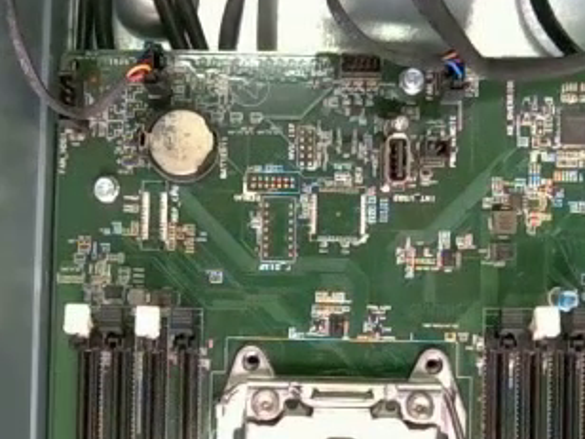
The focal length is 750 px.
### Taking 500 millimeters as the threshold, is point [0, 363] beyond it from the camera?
No

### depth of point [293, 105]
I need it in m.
0.237 meters

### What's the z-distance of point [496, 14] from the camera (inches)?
10.0 inches

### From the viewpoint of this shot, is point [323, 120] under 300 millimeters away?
Yes

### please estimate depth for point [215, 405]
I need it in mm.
227 millimeters

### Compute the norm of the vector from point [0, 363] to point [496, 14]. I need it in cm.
18.9 centimeters

